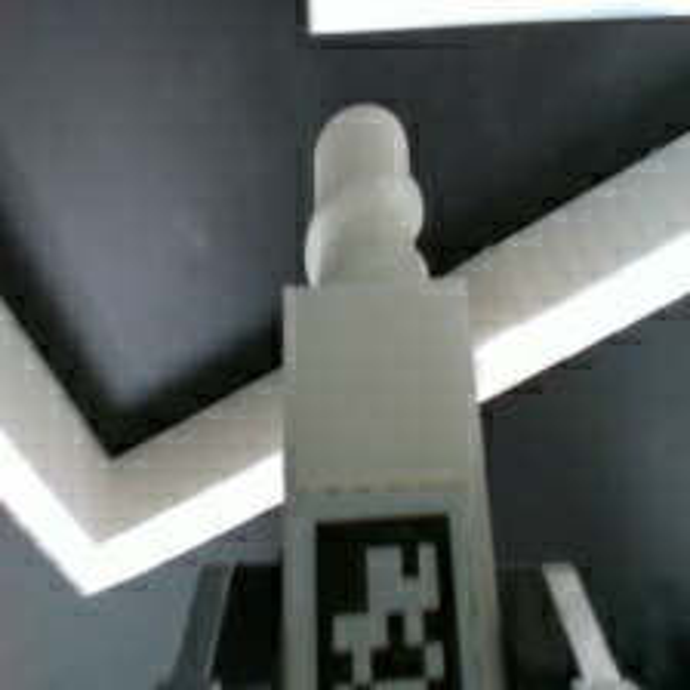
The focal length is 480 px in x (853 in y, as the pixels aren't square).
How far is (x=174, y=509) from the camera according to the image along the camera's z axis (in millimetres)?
230

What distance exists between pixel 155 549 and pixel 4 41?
0.139m

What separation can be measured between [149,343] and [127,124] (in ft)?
0.210

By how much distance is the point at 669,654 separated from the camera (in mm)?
416

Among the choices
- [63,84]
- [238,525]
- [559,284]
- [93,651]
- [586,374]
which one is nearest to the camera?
[63,84]

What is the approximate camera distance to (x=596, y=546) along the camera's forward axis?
0.333 meters

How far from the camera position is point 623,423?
0.281 metres

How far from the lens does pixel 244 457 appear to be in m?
0.225

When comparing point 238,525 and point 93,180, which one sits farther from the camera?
point 238,525

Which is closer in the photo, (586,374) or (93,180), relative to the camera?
(93,180)

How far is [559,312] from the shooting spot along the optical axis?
0.646 feet

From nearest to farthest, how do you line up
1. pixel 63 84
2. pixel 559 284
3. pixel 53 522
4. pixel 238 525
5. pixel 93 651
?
pixel 63 84 < pixel 559 284 < pixel 53 522 < pixel 238 525 < pixel 93 651

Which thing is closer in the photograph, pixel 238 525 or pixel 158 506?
pixel 158 506

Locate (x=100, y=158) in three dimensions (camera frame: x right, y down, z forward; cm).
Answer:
(-9.5, -3.9, 18.6)

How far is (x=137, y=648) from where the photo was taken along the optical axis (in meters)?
0.335

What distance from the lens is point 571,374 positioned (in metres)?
0.260

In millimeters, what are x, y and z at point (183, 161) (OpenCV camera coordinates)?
(-65, -39, 190)

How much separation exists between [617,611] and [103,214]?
0.381 meters

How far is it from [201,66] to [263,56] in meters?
0.022

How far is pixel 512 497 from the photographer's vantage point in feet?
0.986

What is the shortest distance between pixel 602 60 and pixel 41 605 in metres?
0.348

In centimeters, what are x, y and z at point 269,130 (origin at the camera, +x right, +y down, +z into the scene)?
(-3.1, -4.5, 18.8)
